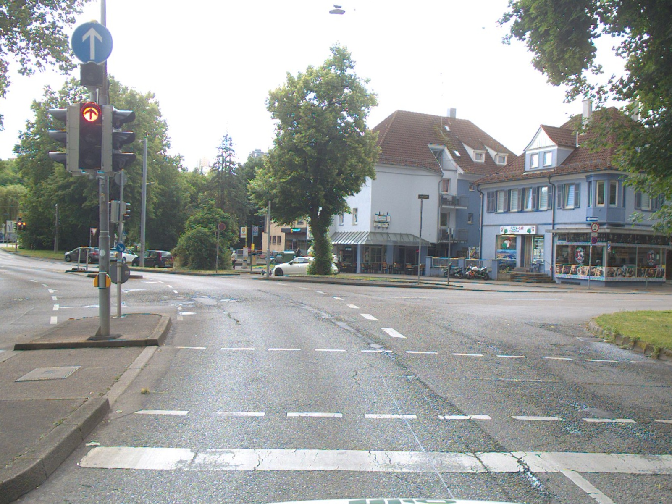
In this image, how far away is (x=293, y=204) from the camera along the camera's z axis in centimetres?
3706

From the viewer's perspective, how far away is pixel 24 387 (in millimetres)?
7335

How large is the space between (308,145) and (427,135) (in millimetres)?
27689

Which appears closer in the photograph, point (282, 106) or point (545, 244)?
point (282, 106)

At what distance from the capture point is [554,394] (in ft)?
24.4

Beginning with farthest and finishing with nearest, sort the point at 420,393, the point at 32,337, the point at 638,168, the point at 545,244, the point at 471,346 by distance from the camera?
the point at 545,244 → the point at 638,168 → the point at 32,337 → the point at 471,346 → the point at 420,393

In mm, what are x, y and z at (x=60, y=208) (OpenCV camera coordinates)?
(-31642, -4831, 79446)

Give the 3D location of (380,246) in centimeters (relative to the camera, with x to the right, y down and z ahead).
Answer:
(405, -48, 6105)

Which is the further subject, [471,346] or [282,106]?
[282,106]

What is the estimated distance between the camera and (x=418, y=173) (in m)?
57.9

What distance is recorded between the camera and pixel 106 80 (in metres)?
10.5

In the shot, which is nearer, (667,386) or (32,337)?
(667,386)

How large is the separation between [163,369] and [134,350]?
1.69m

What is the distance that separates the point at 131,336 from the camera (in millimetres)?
10800

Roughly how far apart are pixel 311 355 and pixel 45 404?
4.29 meters

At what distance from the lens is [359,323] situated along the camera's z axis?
1415 centimetres

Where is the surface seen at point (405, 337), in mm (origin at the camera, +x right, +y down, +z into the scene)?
(1230, 1444, 12057)

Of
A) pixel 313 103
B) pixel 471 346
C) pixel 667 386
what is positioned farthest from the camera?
pixel 313 103

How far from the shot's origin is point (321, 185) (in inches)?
1487

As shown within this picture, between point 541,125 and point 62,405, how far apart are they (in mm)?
47179

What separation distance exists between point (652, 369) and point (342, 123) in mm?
28989

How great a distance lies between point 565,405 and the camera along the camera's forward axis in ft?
22.4

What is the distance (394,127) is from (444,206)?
8.77 m
